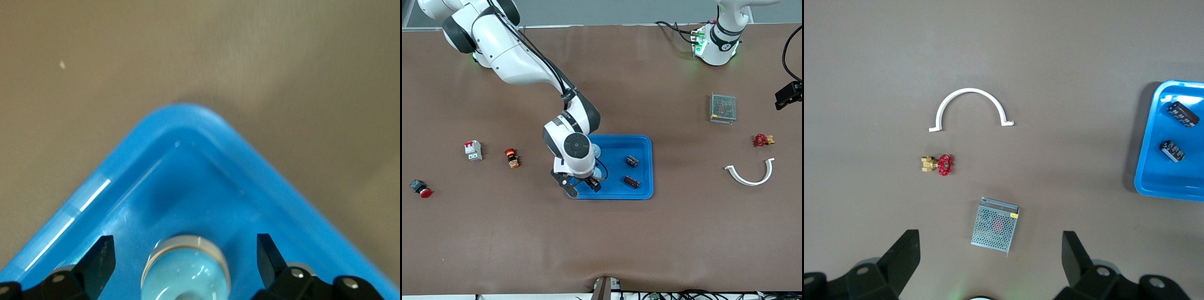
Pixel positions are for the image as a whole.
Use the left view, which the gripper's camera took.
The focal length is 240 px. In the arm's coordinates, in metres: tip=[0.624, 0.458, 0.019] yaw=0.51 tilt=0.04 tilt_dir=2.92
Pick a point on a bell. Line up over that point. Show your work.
Bell: pixel (185, 270)
Where the gripper would land: (187, 228)
Offset right in the image ≈ 0.000 m
Offset up in the image ≈ -0.016 m
Image right, in the arm's axes = (cos(yaw), sin(yaw)) = (cos(0.51), sin(0.51)) = (0.873, 0.488)
Image up, in the arm's axes = (-sin(yaw), cos(yaw)) = (-0.488, 0.873)
Move = offset right × image right + offset up × image up = 0.000 × (0.873, 0.488) + (-0.016) × (-0.488, 0.873) = (0.008, -0.014) m
New position = tip + move = (0.624, 0.458) + (0.008, -0.014) = (0.632, 0.444) m
Distance to move = √(0.008² + (-0.014)²) = 0.016 m
Lined up before the move (within 0.02 m)? 0.016 < 0.02, so yes
